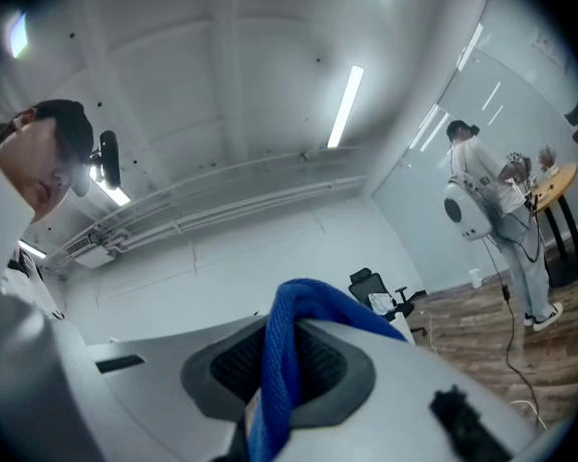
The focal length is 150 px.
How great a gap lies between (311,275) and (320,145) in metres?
2.703

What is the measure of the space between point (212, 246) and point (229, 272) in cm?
59.5

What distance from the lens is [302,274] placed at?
2.454 m

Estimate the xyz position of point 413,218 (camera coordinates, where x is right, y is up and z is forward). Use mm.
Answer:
(2270, 257, 2346)

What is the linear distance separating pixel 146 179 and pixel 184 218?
1.134 metres

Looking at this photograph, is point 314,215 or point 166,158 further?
point 314,215

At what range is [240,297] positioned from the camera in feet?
7.026

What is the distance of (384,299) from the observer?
1.697m

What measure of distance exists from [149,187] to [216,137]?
152.0 centimetres

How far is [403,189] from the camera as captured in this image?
2.391m

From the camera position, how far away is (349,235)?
9.597 ft

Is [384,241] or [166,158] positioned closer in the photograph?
[166,158]

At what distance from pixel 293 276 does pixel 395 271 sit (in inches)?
78.88

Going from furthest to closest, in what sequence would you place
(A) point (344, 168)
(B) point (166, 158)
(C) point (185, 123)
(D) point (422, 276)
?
(A) point (344, 168) > (D) point (422, 276) > (B) point (166, 158) > (C) point (185, 123)

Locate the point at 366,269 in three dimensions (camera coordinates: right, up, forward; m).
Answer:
(1.208, -0.590, 2.181)

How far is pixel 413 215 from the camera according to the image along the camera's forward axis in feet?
7.670

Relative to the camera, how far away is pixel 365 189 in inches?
128.15

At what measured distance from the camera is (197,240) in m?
2.518

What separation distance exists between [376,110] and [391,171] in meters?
1.175

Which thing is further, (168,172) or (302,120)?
(302,120)

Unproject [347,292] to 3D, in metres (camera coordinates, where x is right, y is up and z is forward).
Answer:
(0.990, -1.032, 2.357)

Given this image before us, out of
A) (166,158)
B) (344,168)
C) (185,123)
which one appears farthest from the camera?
(344,168)

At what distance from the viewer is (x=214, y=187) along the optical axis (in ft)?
8.262
